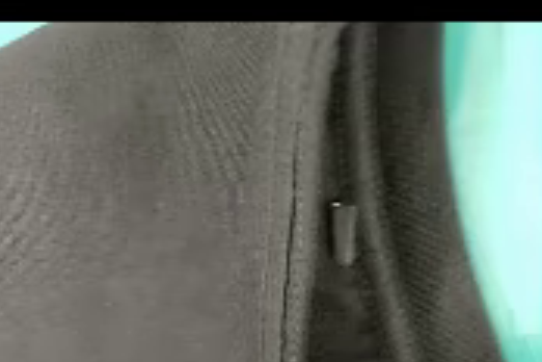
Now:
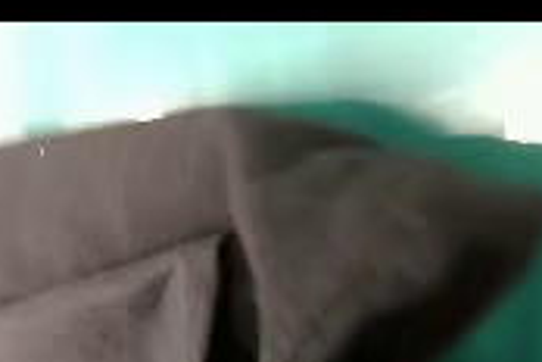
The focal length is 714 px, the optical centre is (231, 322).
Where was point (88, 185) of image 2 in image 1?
[3, 256]
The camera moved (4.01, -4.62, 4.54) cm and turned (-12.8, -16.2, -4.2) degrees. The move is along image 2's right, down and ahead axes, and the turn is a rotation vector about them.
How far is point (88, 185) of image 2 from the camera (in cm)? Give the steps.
Same point in image 1: (3, 256)
Lens distortion: small
Without the rotation = (3, 256) rotated by (12.8, 16.2, 4.2) degrees = (218, 86)
Shift in x = 218 − 88 = 130 px
Pixels from centre = 218 − 231 = -13 px
Depth = (focal length × move right − pixels from centre × move ahead) / shift = (714 × 4.01 − (-13) × 4.54) / 130 = (2863.14 − (-59.02)) / 130 = 2922.16 / 130 = 22.5 cm
